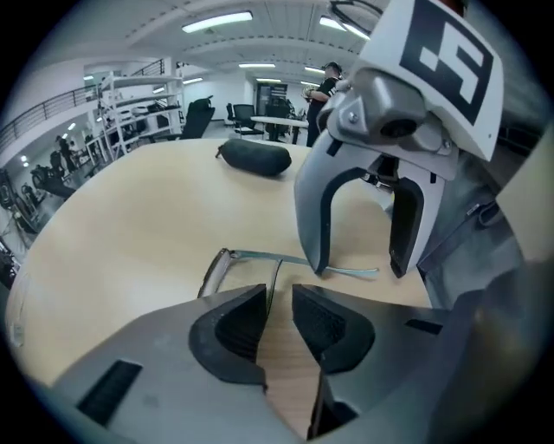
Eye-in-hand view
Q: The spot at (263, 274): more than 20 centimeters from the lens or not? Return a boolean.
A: false
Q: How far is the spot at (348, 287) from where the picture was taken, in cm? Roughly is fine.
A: 13 centimeters
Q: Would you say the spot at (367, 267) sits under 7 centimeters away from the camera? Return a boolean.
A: false
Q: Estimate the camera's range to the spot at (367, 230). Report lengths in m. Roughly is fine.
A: 0.19 meters
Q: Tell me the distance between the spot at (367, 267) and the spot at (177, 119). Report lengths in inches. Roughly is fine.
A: 185 inches
